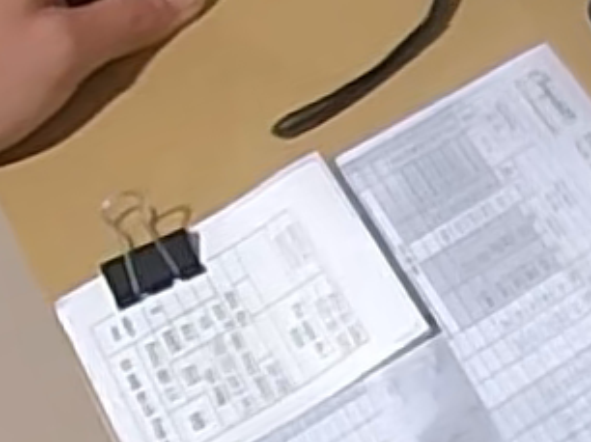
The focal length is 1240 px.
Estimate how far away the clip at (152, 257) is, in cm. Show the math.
Endpoints: (129, 192), (129, 308)
Physical span ≈ 4.2 cm
Span in pixels = 308 − 192 = 116 px
Distance from the camera = focal length × physical span / span in pixels = 1240 × 4.2 / 116 = 44.9 cm
